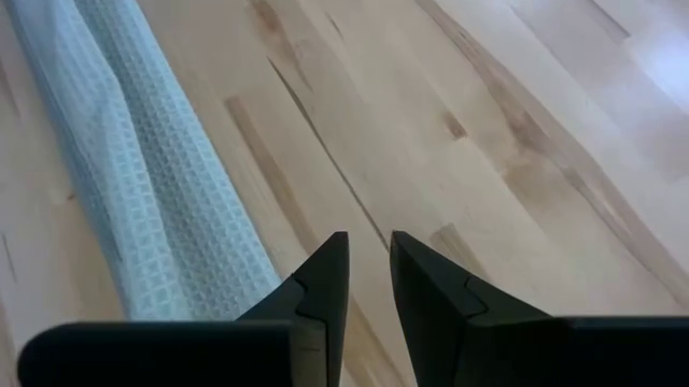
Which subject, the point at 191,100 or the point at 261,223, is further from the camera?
the point at 191,100

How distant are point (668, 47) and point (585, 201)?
0.447ft

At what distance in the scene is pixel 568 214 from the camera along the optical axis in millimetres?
217

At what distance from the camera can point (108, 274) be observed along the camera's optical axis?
21.7 cm

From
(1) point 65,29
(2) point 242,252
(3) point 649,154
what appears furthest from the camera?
(1) point 65,29

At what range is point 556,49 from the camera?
0.249 metres

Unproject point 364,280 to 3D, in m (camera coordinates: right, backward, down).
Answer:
(0.013, -0.211, 0.052)

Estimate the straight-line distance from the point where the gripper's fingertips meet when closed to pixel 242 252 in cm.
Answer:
11.8

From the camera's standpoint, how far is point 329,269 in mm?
78

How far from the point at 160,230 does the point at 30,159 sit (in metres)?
0.118

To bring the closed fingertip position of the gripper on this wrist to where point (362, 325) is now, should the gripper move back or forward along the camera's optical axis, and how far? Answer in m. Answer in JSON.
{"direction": "forward", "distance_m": 0.095}

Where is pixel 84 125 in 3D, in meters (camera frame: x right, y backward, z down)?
(-0.174, -0.234, -0.046)

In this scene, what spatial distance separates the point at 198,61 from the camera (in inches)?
10.11

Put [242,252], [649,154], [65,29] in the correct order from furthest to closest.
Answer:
1. [65,29]
2. [649,154]
3. [242,252]

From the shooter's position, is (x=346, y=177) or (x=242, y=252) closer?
(x=242, y=252)

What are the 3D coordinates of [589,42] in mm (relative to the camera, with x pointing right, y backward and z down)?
(178, -250, -109)

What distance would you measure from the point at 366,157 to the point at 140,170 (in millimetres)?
147

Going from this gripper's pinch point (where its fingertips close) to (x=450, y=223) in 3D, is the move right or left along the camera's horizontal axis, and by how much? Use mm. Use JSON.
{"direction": "right", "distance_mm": 57}

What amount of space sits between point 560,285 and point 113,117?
0.305 m

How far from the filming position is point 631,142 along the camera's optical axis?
0.747ft

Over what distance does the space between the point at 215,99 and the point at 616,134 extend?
0.899 ft

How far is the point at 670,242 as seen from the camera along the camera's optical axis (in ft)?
0.687

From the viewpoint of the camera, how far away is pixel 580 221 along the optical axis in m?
0.215

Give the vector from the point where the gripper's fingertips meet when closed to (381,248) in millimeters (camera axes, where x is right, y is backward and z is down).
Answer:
(13, -107, 16)

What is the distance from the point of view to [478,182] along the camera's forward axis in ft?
0.737

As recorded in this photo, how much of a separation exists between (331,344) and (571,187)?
8.59 inches
